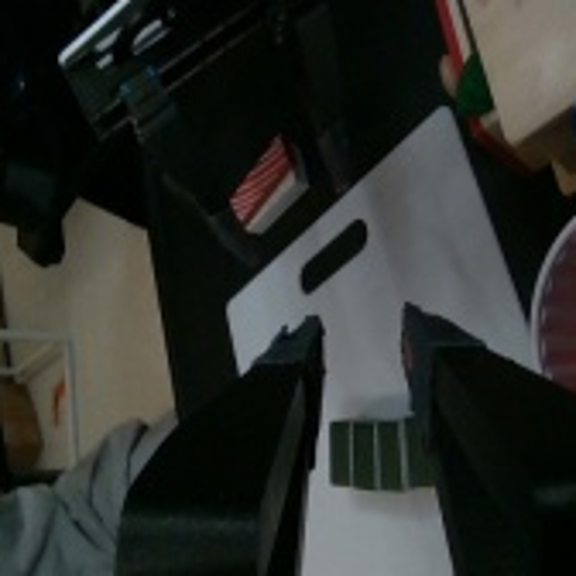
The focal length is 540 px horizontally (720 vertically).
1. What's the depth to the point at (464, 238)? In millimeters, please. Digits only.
403
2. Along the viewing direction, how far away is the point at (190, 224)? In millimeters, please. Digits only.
660
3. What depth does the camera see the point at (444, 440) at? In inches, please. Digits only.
5
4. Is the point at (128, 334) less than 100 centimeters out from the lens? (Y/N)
N
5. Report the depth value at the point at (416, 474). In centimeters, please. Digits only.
37
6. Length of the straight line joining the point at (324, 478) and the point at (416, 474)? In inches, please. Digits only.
5
